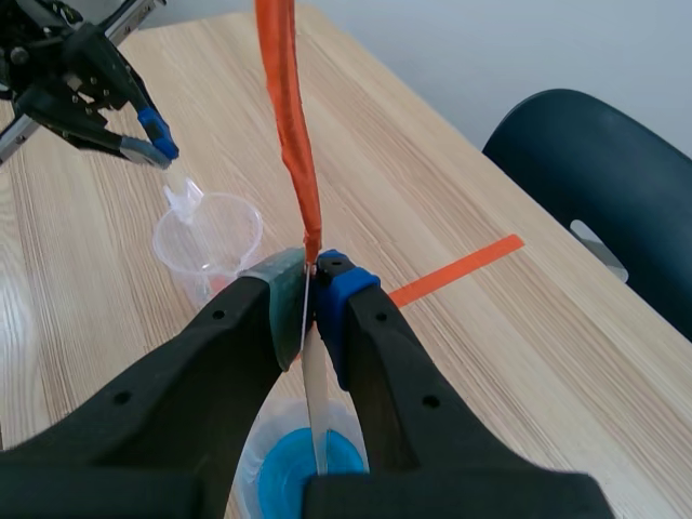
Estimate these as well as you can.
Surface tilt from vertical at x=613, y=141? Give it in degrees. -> 44
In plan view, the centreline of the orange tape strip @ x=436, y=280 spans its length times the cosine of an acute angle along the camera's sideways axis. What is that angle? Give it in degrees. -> 29
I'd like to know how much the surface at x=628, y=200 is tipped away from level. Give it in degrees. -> 67
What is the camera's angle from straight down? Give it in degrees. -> 36
